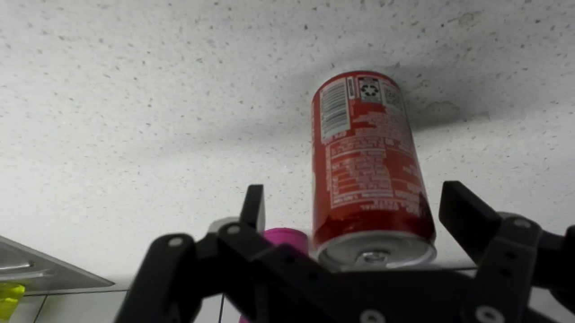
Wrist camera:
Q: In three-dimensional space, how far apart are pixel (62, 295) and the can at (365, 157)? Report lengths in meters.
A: Around 0.765 m
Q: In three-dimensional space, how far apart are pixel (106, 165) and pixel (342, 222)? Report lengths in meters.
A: Around 0.233 m
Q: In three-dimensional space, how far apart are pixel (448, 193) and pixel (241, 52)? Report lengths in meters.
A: Around 0.132 m
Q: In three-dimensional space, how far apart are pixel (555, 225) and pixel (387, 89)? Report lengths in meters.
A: Around 0.309 m
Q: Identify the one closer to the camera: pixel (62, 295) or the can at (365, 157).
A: The can at (365, 157)
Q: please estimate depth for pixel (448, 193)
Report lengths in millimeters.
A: Around 150 mm
